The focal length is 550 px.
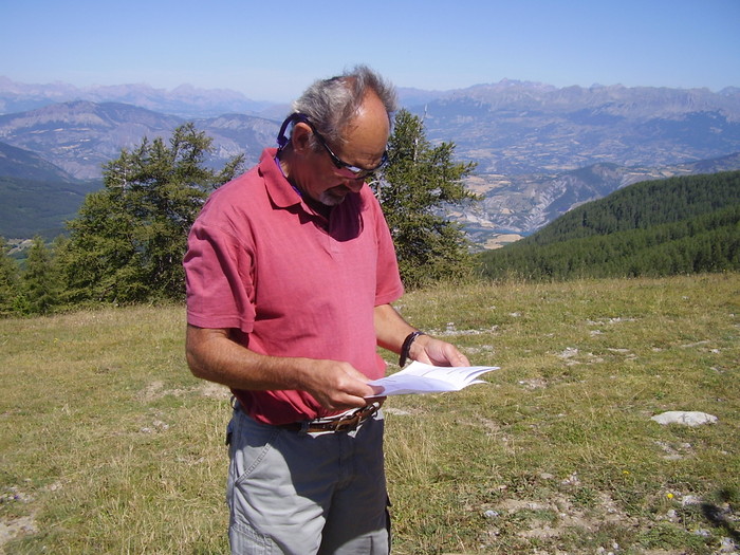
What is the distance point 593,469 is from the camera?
4297 millimetres

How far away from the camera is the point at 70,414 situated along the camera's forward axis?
654cm

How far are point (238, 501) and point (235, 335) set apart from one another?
61cm

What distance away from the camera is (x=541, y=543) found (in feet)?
11.4

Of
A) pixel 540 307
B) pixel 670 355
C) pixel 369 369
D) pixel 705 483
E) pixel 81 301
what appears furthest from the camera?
pixel 81 301

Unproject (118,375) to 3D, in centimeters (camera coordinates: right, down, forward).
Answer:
(-365, 143, 804)

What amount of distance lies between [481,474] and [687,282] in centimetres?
1056

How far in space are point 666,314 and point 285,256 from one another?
935 centimetres

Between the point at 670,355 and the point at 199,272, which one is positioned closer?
the point at 199,272

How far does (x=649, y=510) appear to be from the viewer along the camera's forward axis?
3.73m

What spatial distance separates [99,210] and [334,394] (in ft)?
106

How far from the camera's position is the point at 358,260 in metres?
2.12

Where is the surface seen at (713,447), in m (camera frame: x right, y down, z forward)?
(2.83, 1.41, 4.56)

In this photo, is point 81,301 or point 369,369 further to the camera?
point 81,301

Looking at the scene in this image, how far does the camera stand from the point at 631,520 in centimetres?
364

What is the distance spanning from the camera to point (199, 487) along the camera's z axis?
4438 mm

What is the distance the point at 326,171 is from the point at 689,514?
346cm

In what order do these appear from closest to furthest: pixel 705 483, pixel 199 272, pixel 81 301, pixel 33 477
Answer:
pixel 199 272 < pixel 705 483 < pixel 33 477 < pixel 81 301

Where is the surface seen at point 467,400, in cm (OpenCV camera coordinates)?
(108, 135, 610)

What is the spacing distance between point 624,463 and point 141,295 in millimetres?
29501

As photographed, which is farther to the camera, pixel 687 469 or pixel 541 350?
pixel 541 350

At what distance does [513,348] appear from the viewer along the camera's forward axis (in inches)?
316

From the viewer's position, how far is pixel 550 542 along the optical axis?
11.4 ft
